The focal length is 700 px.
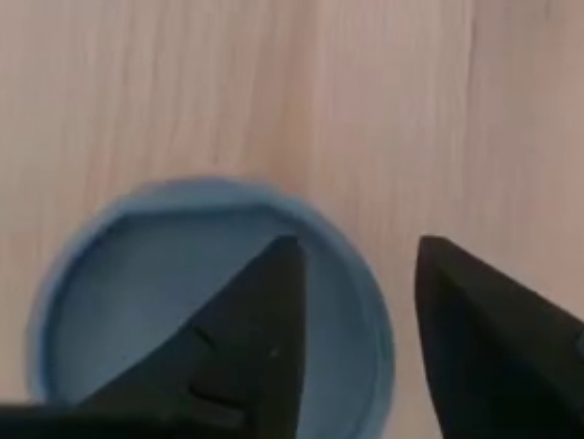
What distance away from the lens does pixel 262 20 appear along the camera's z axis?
0.175 m

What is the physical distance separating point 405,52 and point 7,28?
102mm

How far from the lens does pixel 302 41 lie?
176 millimetres

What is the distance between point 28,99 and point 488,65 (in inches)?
5.54

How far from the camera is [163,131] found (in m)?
0.176

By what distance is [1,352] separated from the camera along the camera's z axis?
17.7cm

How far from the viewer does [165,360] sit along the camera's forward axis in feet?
0.224

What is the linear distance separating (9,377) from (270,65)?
0.337 ft

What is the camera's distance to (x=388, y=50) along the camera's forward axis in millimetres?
177

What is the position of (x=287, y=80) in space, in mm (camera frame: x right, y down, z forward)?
(-1, -36, 177)

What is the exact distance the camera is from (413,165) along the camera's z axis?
0.179m

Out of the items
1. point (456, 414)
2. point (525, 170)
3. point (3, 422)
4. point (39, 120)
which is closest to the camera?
point (3, 422)

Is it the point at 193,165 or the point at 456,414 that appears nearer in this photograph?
the point at 456,414

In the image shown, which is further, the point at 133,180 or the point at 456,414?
the point at 133,180

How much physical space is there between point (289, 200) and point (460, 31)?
0.207ft

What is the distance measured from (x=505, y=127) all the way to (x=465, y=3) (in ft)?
0.190

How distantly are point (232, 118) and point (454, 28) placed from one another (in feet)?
0.206

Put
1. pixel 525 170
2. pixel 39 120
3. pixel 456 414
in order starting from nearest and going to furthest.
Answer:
pixel 456 414, pixel 39 120, pixel 525 170

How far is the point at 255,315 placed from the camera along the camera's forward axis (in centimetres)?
7.9

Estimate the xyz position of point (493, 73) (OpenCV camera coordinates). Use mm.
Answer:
(65, -47, 222)

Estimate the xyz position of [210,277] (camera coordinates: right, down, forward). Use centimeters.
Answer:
(-2.0, 1.4, 17.1)

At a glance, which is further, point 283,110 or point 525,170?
point 525,170

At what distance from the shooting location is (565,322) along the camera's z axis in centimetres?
7.9
